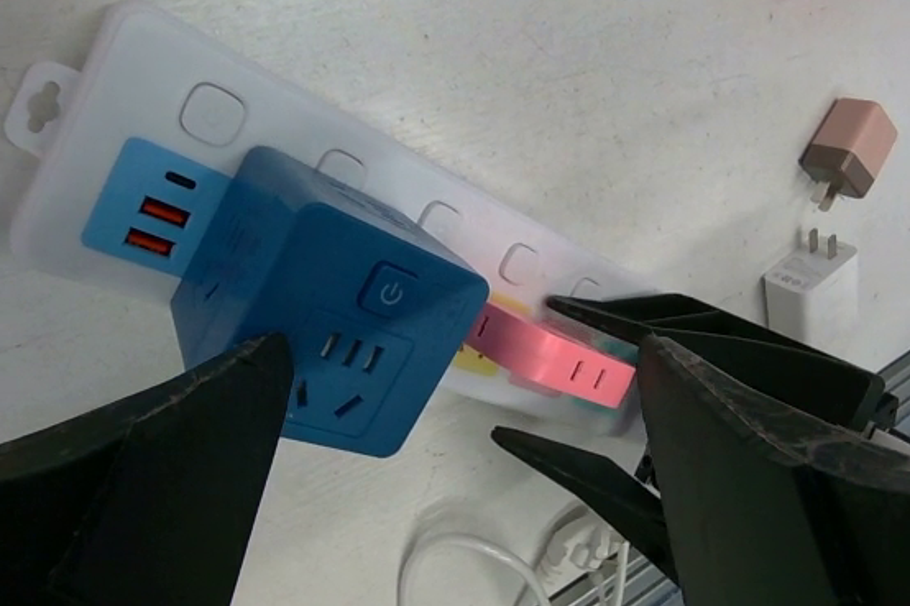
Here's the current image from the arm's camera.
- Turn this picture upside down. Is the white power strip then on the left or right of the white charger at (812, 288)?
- right
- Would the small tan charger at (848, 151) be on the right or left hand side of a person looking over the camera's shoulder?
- right
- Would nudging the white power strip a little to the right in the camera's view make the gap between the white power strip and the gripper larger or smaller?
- smaller
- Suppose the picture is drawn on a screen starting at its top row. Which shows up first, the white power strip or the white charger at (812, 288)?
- the white power strip
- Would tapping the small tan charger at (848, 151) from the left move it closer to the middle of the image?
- no
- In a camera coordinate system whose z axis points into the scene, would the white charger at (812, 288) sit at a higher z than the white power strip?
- yes
